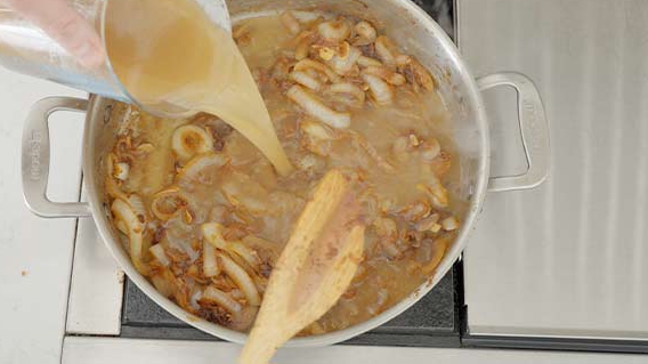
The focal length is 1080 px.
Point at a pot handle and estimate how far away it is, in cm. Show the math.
Location: (527, 131)
Edges: (516, 73), (531, 187)
Apparent size = √((531 − 516)² + (187 − 73)²) = 115 px
Real size ≈ 8.9 cm
Distance = focal length × real size ÷ apparent size = 1080 × 8.9 ÷ 115 = 83.6 cm
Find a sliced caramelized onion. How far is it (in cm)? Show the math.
Location: (317, 107)
Edges: (289, 89), (349, 126)
Apparent size = √((349 − 289)² + (126 − 89)²) = 70 px
Real size ≈ 5.9 cm
Distance = focal length × real size ÷ apparent size = 1080 × 5.9 ÷ 70 = 91.0 cm
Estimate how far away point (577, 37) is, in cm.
95.3
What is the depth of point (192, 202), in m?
0.89
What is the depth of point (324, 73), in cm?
91.4
